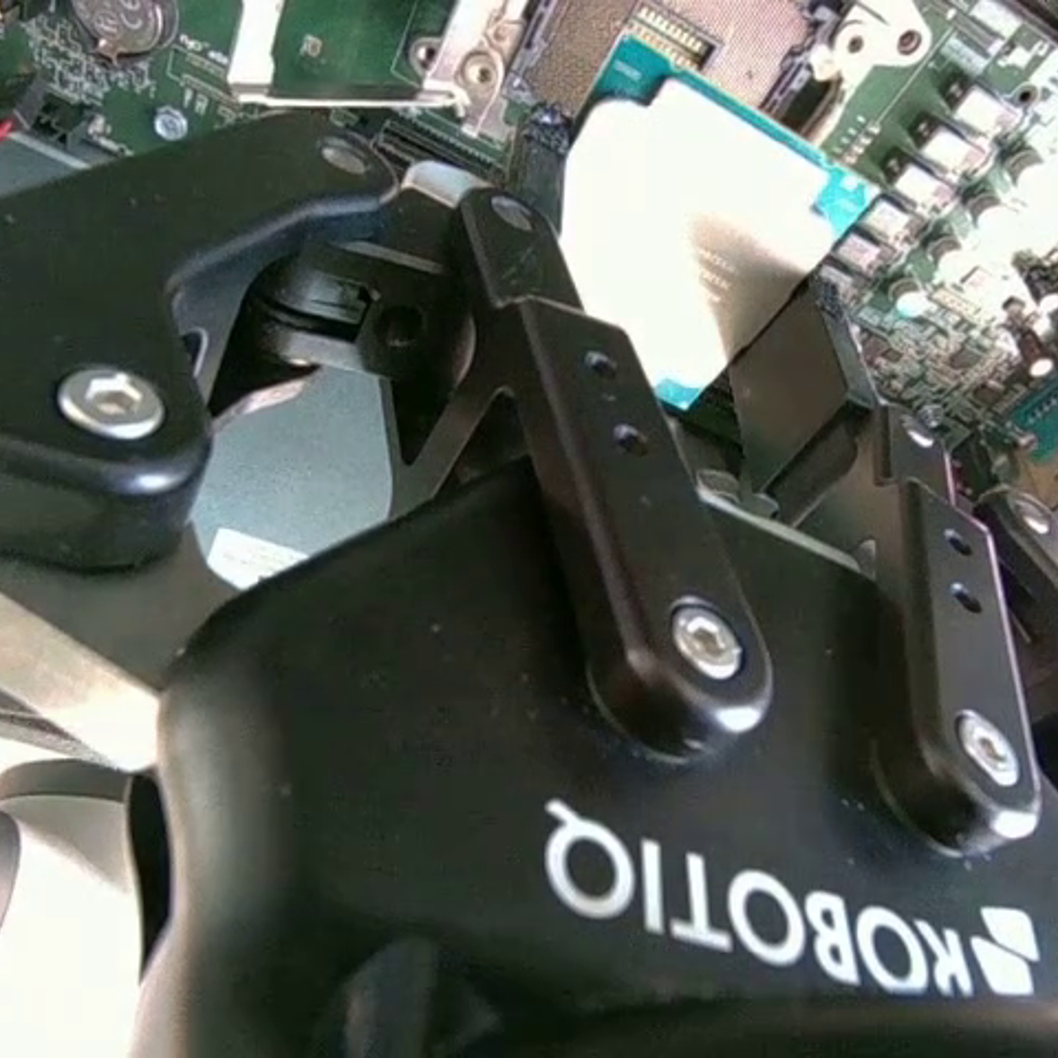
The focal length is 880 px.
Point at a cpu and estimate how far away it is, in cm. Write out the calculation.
Pixel: (713, 203)
Opposite edges: (578, 127), (779, 302)
Span in pixels = √((779 - 578)² + (302 - 127)²) = 267 px
True span ≈ 4.1 cm
Depth = focal length · true span / span in pixels = 880 · 4.1 / 267 = 13.5 cm
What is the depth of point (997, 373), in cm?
25.9
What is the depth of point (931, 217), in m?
0.224
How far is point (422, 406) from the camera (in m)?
0.104
